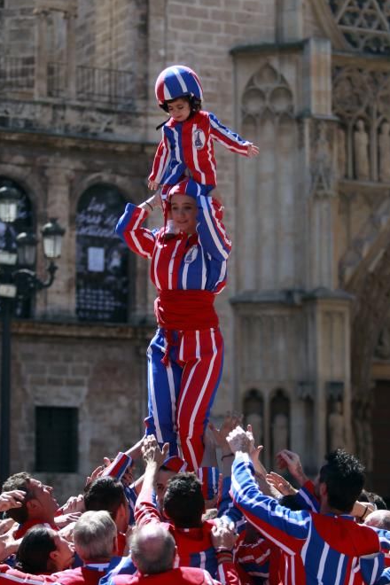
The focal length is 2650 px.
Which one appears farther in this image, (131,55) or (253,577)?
(131,55)

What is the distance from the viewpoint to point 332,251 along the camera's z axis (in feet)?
146

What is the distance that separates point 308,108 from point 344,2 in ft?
11.5

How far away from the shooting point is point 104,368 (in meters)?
42.8

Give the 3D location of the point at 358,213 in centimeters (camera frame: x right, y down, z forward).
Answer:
(284, -138, 4607)

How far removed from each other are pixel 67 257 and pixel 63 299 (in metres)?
0.68

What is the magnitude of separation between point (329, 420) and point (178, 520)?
30.7 m

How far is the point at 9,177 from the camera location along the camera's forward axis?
42725mm

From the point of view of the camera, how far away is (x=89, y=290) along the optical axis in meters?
43.3

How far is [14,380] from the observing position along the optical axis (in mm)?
41572

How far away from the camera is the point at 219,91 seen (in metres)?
44.5

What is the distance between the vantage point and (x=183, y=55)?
4451 cm

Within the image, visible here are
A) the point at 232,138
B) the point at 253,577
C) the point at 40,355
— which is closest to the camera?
the point at 253,577

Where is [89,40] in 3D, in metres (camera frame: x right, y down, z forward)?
(-1.92, -4.61, 48.41)

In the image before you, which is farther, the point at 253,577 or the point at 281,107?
the point at 281,107

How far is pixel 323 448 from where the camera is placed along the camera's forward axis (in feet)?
142

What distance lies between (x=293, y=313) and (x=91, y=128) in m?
4.56

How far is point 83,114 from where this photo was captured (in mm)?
43402

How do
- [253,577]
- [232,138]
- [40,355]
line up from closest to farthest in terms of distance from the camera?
1. [253,577]
2. [232,138]
3. [40,355]

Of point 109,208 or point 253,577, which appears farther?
point 109,208

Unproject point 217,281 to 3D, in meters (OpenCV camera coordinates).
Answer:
(0.15, -0.07, 17.39)

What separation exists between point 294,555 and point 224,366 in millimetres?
30734

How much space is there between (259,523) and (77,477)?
1145 inches
